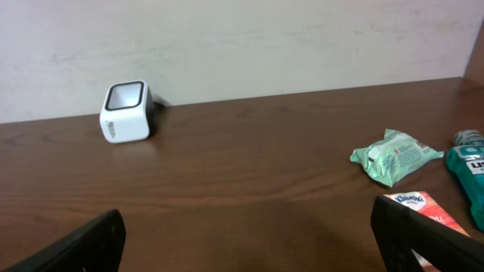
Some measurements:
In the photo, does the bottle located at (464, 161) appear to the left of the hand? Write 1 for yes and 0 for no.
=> 0
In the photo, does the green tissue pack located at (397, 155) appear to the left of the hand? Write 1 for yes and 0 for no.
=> 0
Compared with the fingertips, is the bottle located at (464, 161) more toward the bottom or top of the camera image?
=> top
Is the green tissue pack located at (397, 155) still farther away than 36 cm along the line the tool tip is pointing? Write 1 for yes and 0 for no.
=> 0
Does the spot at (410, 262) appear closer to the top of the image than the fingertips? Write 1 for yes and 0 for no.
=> 0
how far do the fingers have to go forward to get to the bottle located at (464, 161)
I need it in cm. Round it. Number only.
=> 19
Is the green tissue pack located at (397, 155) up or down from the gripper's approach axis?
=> down
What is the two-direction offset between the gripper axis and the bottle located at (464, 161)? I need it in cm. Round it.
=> 28 right, 8 down
